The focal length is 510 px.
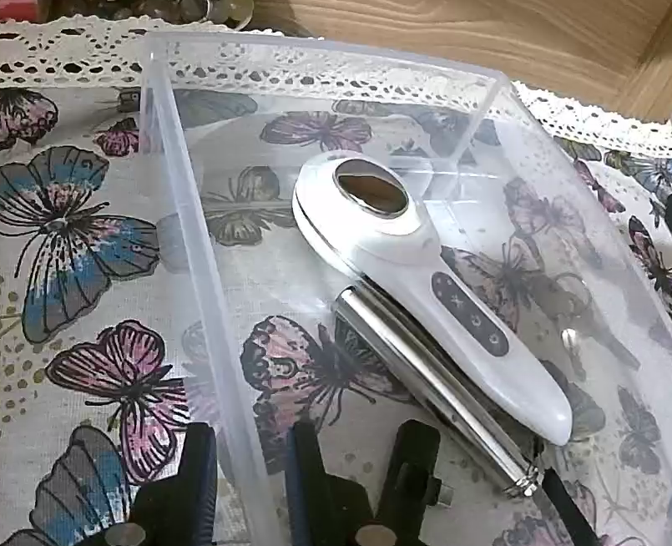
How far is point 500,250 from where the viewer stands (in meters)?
0.257

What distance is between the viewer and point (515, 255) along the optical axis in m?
0.257

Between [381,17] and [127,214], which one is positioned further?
[381,17]

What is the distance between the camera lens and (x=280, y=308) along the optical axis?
19.2 cm

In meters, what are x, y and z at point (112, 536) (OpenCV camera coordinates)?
(-0.035, 0.042, 0.069)

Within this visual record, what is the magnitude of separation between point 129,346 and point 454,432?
12.0 centimetres

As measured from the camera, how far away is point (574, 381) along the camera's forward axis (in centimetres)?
22.1

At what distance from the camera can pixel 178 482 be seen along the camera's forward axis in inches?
3.45

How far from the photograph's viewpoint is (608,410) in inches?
8.60

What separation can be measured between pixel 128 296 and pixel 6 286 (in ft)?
0.156

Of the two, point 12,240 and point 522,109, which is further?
point 522,109

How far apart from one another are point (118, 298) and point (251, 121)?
111 millimetres

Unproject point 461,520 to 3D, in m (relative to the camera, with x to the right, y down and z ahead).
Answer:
(0.047, 0.086, 0.164)

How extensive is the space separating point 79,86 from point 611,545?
1.028ft

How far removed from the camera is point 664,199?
0.384 meters

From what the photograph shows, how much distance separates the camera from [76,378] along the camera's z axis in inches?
5.88

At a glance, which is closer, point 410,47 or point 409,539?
point 409,539

